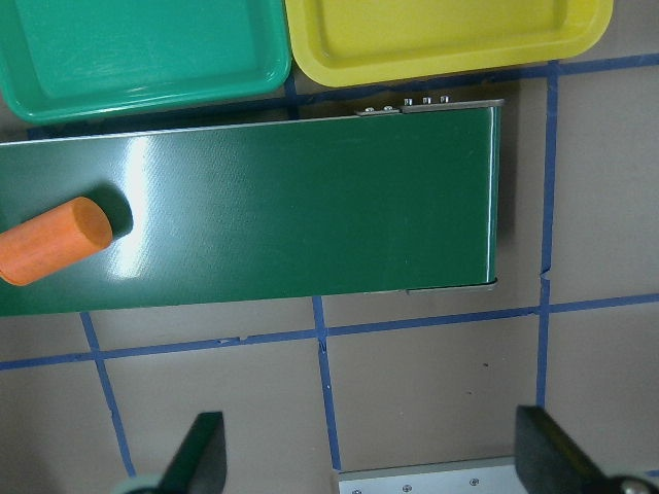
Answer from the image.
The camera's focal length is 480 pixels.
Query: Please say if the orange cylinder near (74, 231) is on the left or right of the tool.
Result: Left.
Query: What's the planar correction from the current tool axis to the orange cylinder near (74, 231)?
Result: Left 21.5 cm, up 4.6 cm.
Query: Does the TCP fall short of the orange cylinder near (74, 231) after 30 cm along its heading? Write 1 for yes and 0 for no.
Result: 0
